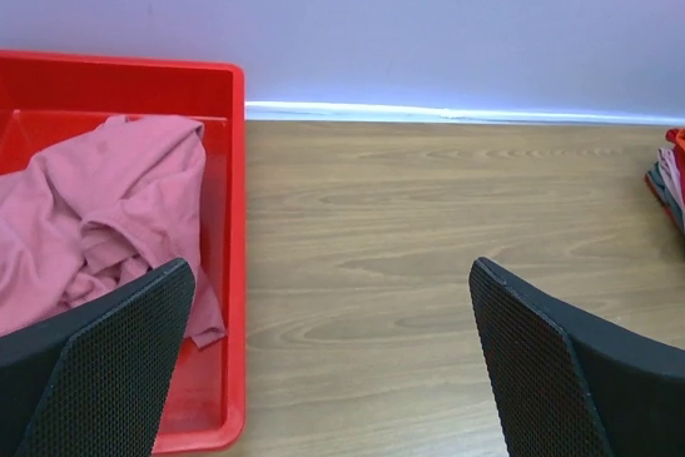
Looking at the image, how far left or right of the fingertips is the red bin located at (231, 214)? I need it in mm.
=> With respect to the gripper tips, the lateral displacement of the red bin located at (231, 214) is 105 mm left.
The crumpled rose-pink t-shirt located at (83, 214) — how far ahead of the fingertips along the approach axis? I need it in mm.
=> Moving straight along its axis, the tool tip reaches the level of the crumpled rose-pink t-shirt located at (83, 214) after 177 mm.
The crumpled rose-pink t-shirt located at (83, 214) on the left side of the tool?
=> yep
Along the gripper's forward direction, how far do the fingertips have left to the red bin located at (231, 214)? I need it in mm.
=> Measured along the approach axis, the fingertips are short of the red bin located at (231, 214) by 210 mm.
